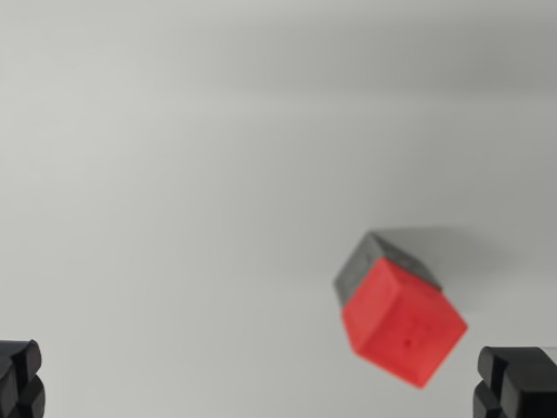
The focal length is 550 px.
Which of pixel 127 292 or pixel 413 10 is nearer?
pixel 413 10

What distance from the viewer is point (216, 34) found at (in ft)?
1.310

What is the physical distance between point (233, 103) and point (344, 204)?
0.117 m

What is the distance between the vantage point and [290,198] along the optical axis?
43.4cm

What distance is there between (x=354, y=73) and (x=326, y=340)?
0.222 m

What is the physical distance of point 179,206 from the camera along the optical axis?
431 mm

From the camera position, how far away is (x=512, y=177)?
0.438 meters

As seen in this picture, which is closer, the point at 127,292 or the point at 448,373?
the point at 127,292

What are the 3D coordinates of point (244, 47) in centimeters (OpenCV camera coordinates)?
(-2.5, -11.8, 40.3)

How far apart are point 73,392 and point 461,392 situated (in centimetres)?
33.7

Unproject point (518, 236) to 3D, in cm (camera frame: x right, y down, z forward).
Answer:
(19.5, 2.3, 45.1)

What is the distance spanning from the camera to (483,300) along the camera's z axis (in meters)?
0.465

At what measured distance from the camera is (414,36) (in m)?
0.406

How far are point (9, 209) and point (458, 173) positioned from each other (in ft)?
1.155

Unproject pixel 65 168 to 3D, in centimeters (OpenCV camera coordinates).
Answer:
(-16.3, -3.1, 41.9)

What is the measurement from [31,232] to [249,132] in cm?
18.9

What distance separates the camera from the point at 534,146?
1.418 feet

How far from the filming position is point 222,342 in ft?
1.523

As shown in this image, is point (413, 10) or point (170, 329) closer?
point (413, 10)

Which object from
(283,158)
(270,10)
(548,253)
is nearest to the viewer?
(270,10)

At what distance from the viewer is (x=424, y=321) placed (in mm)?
352

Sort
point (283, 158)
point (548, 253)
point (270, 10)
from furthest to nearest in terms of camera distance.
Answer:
point (548, 253)
point (283, 158)
point (270, 10)

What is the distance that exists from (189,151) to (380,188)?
0.153 meters
